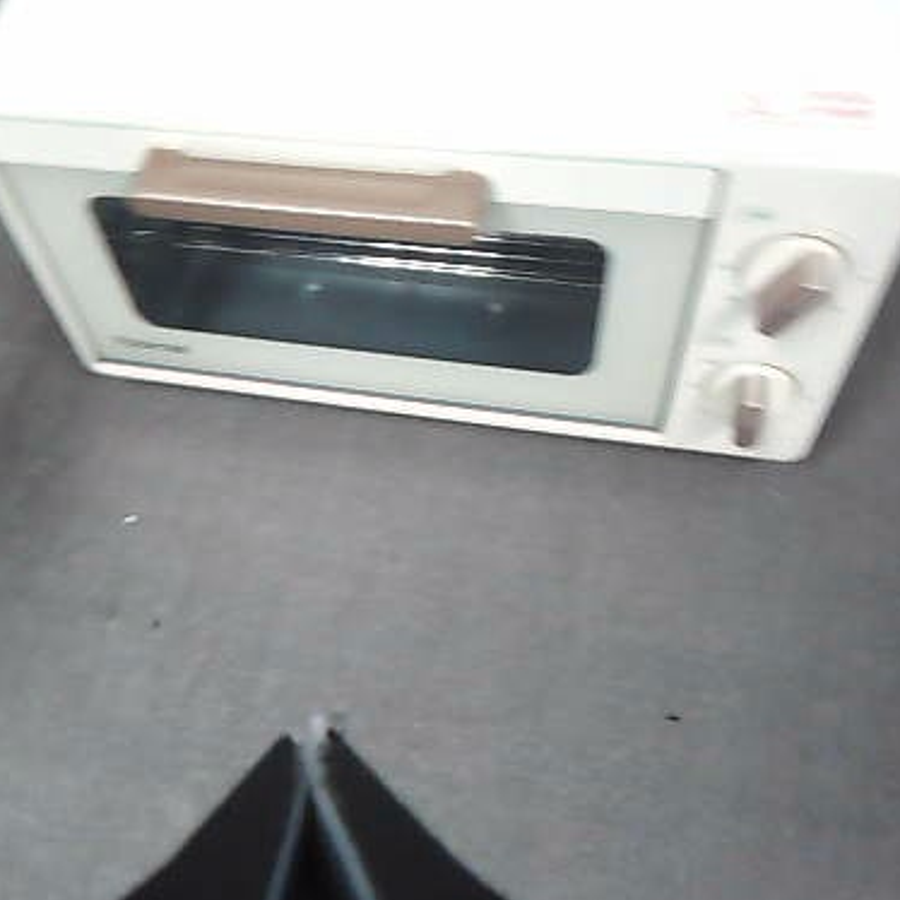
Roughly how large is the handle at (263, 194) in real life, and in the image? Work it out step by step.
Real span: about 13.2 cm
Edge pixels: (136, 185), (482, 210)
Apparent span = sqrt((482 - 136)^2 + (210 - 185)^2) = 347 px
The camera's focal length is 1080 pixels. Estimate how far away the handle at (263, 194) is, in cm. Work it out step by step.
Distance from the camera = focal length * real span / apparent span = 1080 * 13.2 / 347 = 41.1 cm
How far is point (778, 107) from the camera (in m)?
0.374
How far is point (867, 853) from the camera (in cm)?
45.6
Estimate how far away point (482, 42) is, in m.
0.406
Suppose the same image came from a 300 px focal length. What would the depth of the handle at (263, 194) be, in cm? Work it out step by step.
Distance from the camera = focal length * real span / apparent span = 300 * 13.2 / 347 = 11.4 cm
